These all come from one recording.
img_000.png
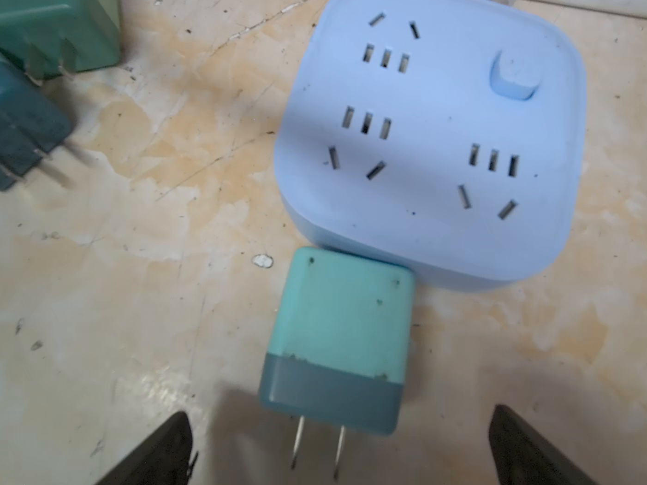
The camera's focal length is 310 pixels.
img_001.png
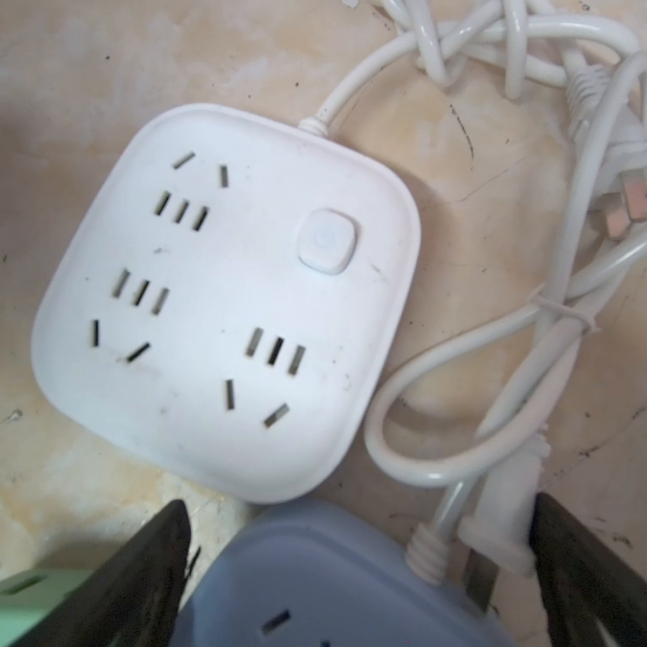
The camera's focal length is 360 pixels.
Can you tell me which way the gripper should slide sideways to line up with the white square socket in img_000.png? Right
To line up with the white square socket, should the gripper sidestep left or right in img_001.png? Left
